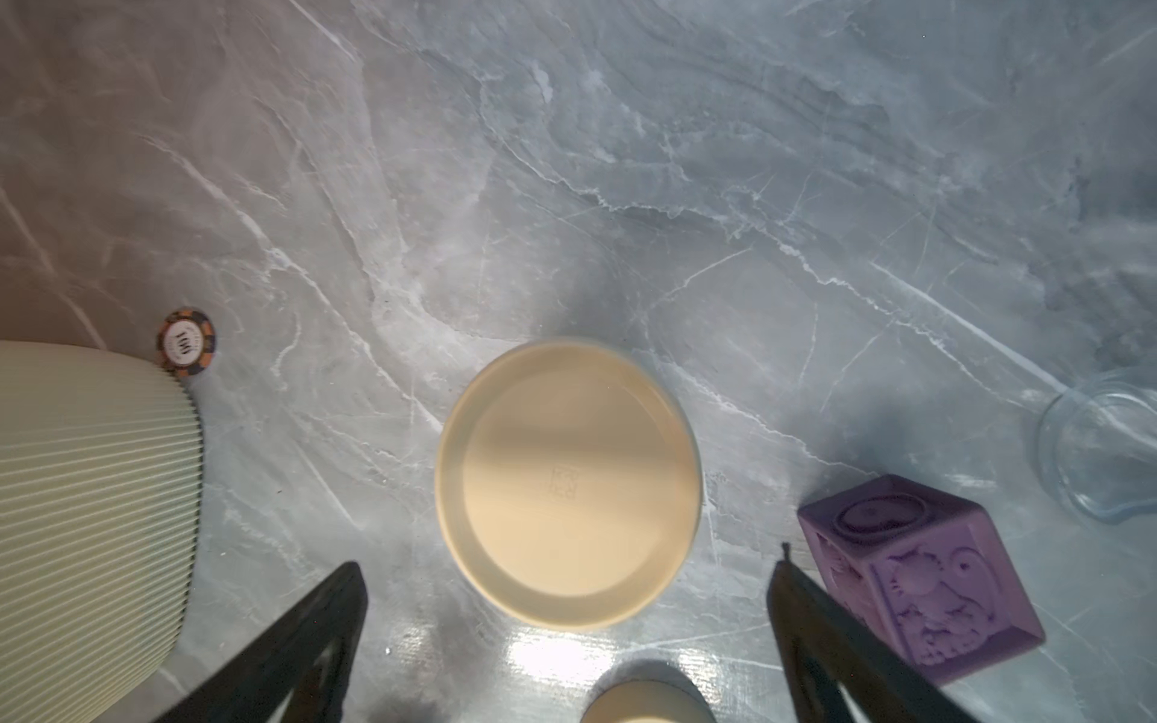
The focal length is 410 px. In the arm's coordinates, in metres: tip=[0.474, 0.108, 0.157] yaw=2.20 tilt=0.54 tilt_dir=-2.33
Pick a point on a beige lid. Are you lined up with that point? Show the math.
Beige lid: pixel (567, 484)
Going straight down, the gripper lands at: (578, 541)
Offset right in the picture ≈ -0.003 m
Offset up in the picture ≈ 0.016 m
Picture right, in the arm's axes = (cos(yaw), sin(yaw)) = (cos(2.20), sin(2.20)) = (-0.589, 0.808)
Picture up, in the arm's axes = (-sin(yaw), cos(yaw)) = (-0.808, -0.589)
Move = offset right * picture right + offset up * picture up = -0.003 * (-0.589, 0.808) + 0.016 * (-0.808, -0.589) = (-0.011, -0.012) m
Goal = tip + move = (0.474, 0.108) + (-0.011, -0.012) = (0.463, 0.096) m
Length of the move = sqrt((-0.011)^2 + (-0.012)^2) = 0.016 m
Lined up (within 0.02 m)? 0.016 < 0.02, so yes
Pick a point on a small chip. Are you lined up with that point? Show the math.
Small chip: pixel (185, 342)
Going straight down, the gripper lands at: (578, 541)
Offset right in the picture ≈ -0.264 m
Offset up in the picture ≈ 0.067 m
Picture right, in the arm's axes = (cos(yaw), sin(yaw)) = (cos(2.20), sin(2.20)) = (-0.589, 0.808)
Picture up, in the arm's axes = (-sin(yaw), cos(yaw)) = (-0.808, -0.589)
Move = offset right * picture right + offset up * picture up = -0.264 * (-0.589, 0.808) + 0.067 * (-0.808, -0.589) = (0.101, -0.253) m
Goal = tip + move = (0.474, 0.108) + (0.101, -0.253) = (0.575, -0.145) m
Length of the move = sqrt(0.101^2 + (-0.253)^2) = 0.272 m
Lined up (within 0.02 m)? 0.272 >= 0.02, so no
